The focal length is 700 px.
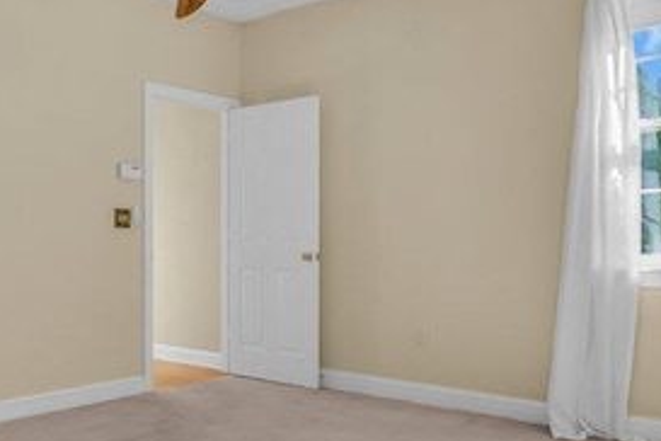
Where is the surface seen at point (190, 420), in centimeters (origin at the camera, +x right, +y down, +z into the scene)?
(-86, 122, 417)

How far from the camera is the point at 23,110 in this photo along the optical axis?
4118 millimetres

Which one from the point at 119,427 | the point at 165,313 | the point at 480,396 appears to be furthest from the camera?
the point at 165,313

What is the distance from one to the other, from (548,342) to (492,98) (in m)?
1.53

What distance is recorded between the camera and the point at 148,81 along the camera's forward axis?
4.97 m

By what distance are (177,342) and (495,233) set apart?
305cm

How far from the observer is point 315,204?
528cm

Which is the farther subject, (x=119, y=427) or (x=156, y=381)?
(x=156, y=381)

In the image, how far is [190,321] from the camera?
617 cm

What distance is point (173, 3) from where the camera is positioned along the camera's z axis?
17.0 ft

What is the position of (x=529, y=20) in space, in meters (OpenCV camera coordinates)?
(1.14, -1.19, 4.54)

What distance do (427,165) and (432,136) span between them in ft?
0.64

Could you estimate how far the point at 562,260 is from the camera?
4.24 m

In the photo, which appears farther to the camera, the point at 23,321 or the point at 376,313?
the point at 376,313

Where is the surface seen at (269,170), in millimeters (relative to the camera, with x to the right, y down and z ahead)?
(-498, -382, 5491)

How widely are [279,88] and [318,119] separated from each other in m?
0.53

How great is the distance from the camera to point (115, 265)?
4.64 meters

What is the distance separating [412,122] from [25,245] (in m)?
2.69

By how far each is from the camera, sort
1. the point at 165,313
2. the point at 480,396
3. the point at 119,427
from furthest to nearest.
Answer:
the point at 165,313, the point at 480,396, the point at 119,427

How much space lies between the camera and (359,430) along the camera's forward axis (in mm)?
4095

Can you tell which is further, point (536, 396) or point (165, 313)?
point (165, 313)

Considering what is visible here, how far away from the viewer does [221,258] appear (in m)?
5.82

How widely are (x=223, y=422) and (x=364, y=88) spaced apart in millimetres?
2549
